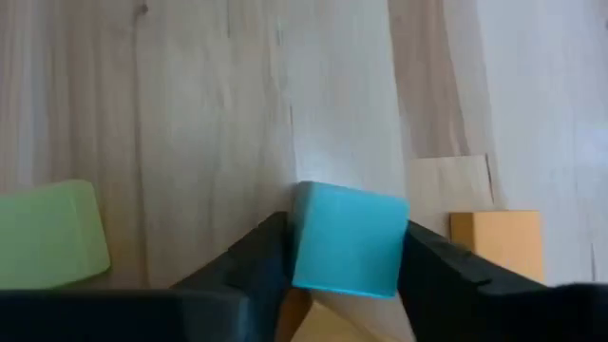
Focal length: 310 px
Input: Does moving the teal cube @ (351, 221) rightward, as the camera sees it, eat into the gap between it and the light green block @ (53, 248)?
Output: no
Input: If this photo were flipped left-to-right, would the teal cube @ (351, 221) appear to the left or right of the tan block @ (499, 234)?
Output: right
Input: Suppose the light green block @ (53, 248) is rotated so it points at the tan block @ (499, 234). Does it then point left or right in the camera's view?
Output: right
